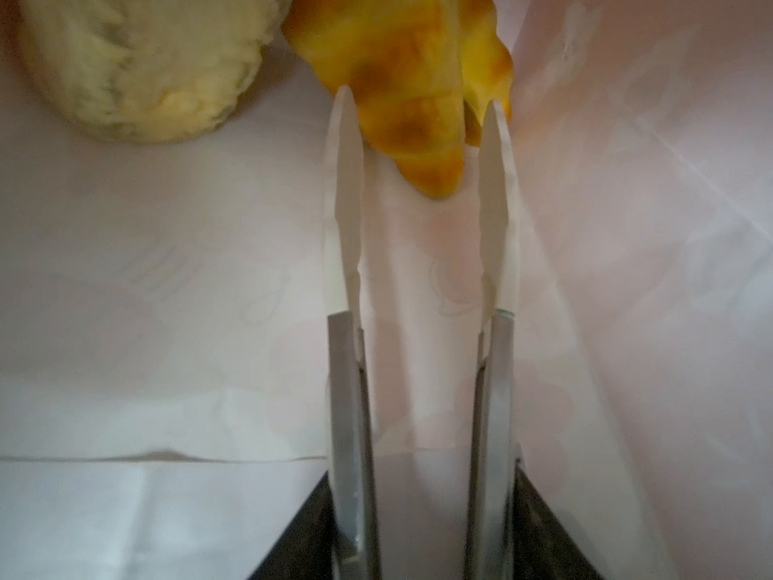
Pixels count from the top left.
sideways and vertical correction to aim the gripper at the golden croissant-like fake bread near (408, 65)? (Unit: cm) Use signs: + is right and down. -0.5, -10.7
If the hand keeps moving straight where it points, how far until the fingertips are level with the golden croissant-like fake bread near (408, 65)? (Unit: cm) 10.8
Shift the hand to face the paler braided roll near (147, 65): how much over and up or down? (Unit: cm) Use signs: + is right and down. -10.4, -10.4
What is the projected distance from the fingertips to the paler braided roll near (147, 65) along the approach direction? (Unit: cm) 8.7
